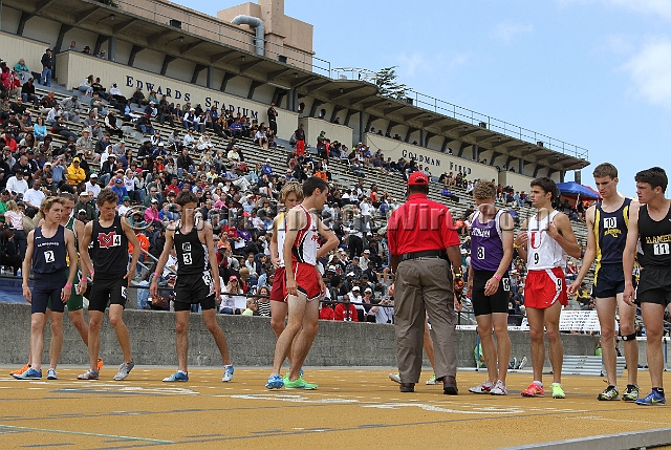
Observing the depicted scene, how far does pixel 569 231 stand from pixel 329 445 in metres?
5.57

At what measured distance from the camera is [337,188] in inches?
1329

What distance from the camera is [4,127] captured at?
78.3ft

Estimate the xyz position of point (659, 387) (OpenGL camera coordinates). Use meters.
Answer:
(2.85, -1.43, -8.66)

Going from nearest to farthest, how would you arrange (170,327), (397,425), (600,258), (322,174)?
(397,425), (600,258), (170,327), (322,174)

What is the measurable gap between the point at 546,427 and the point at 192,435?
7.36 ft

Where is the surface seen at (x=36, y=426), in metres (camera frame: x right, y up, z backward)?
(-1.69, -1.14, -5.58)

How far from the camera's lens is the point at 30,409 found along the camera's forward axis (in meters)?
6.70

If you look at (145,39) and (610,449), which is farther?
(145,39)

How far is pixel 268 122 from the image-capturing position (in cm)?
4238

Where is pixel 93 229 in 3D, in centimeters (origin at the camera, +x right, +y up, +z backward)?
(-283, -5, -1154)

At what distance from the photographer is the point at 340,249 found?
2747 centimetres

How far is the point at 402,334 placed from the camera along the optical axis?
970 centimetres

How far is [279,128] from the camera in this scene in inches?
1719

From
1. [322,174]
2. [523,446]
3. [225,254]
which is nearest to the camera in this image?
[523,446]

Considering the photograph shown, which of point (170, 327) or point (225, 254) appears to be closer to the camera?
point (170, 327)

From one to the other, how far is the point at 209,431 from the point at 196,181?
21.5m

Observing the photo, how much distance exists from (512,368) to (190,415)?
1706cm

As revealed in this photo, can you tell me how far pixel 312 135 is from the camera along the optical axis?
4547 cm

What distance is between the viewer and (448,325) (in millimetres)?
9531

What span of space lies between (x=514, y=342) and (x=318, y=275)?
16004 mm

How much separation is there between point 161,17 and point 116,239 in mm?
33347

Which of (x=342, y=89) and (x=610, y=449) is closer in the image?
(x=610, y=449)
